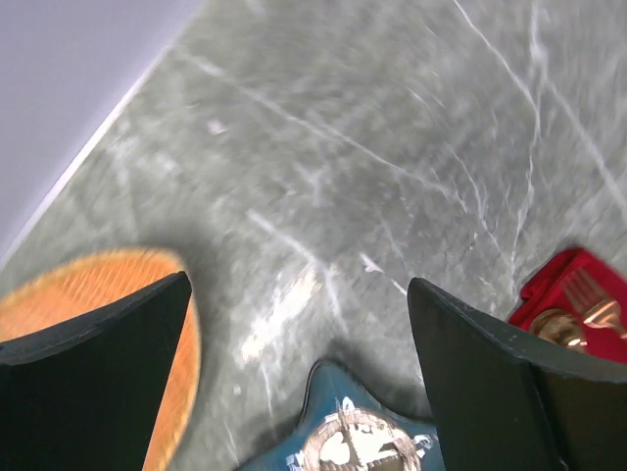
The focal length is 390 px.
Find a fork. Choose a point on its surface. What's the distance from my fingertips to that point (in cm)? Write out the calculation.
Where the fingertips would meet: at (297, 283), depth ≈ 14.9 cm
Fork: at (600, 309), depth ≈ 30.9 cm
Forward = object depth - fingertip depth = 30.9 - 14.9 = 16.0 cm
Right of the fingertips ≈ 24.1 cm
Down from the fingertips ≈ 4.1 cm
Straight-line distance = √(forward² + right² + down²) = √(16.0² + 24.1² + 4.1²) = 29.2 cm
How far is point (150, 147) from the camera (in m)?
0.38
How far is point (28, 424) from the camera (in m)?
0.07
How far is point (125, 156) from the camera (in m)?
0.39
